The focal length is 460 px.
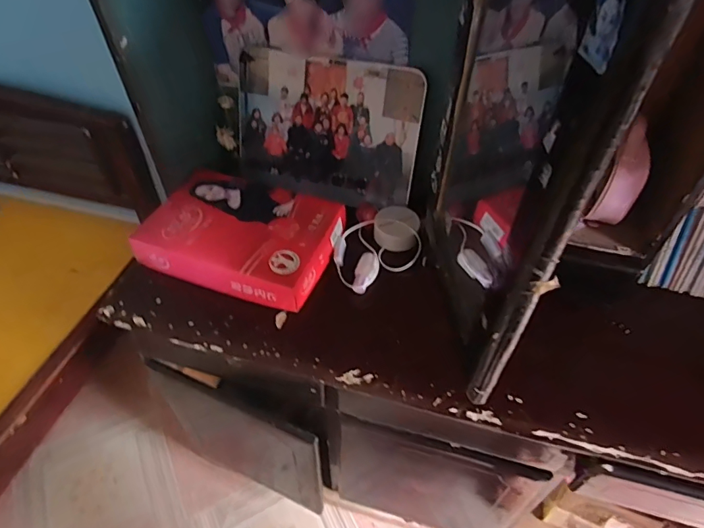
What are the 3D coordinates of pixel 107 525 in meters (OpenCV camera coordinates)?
(-0.708, 0.758, 1.337)

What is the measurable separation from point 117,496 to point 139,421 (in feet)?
0.741

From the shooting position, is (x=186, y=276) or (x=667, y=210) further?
(x=186, y=276)

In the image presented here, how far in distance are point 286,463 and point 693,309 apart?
1160mm

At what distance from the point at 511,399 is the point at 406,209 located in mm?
448

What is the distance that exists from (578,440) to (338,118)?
2.412 feet

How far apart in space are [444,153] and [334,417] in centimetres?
54.9

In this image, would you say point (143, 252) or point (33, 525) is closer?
point (143, 252)

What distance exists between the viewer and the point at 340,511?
4.433 feet

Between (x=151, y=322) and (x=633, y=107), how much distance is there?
0.799 meters

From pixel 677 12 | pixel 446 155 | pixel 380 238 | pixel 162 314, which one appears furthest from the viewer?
pixel 380 238

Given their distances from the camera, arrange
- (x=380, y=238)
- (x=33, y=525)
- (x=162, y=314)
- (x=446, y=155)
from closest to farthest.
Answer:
(x=446, y=155)
(x=162, y=314)
(x=380, y=238)
(x=33, y=525)

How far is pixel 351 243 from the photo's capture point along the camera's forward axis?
3.143 feet

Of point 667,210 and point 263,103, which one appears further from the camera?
point 263,103

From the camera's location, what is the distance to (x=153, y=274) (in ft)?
2.913

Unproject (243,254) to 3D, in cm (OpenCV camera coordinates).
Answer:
(-19.9, -1.8, 84.3)

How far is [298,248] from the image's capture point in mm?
870

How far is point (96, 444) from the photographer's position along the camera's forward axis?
4.618ft

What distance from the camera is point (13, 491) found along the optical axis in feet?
4.276

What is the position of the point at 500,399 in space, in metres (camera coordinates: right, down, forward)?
(0.237, 0.218, 0.740)

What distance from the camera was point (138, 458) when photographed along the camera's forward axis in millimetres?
1420

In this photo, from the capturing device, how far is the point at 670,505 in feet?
2.417

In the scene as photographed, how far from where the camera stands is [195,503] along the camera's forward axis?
1.367 m
